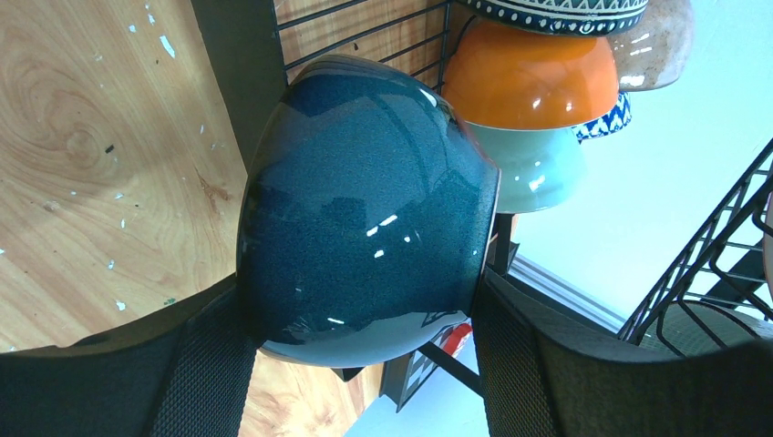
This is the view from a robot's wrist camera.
the orange-patterned bowl at <530, 81> distance from viewpoint: 22.6 cm
the dark blue bowl at <374, 181> camera distance: 9.5 cm
the dark blue bowl at <374, 181> physical width: 6.6 cm
